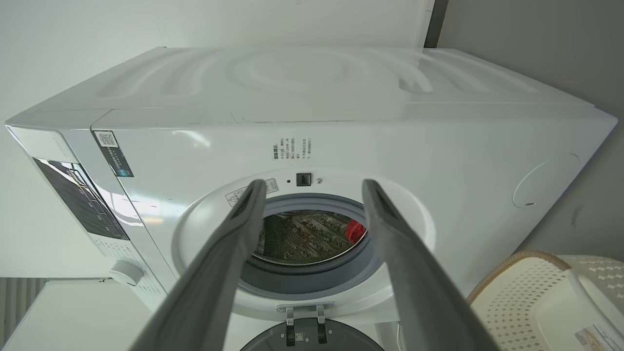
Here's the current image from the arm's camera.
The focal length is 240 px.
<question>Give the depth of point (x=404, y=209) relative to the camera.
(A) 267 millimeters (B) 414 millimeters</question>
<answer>(B) 414 millimeters</answer>
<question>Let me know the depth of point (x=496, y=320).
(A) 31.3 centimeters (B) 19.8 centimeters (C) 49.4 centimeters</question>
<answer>(C) 49.4 centimeters</answer>
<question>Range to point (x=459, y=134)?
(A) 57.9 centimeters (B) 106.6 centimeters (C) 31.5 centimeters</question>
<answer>(C) 31.5 centimeters</answer>
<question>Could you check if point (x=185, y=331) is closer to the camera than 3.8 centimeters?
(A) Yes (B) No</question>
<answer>(B) No</answer>
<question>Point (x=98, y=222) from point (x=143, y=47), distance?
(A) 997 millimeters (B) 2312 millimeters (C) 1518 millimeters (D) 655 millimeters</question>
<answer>(D) 655 millimeters</answer>
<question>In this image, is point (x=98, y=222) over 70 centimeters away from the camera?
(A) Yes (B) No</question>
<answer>(B) No</answer>
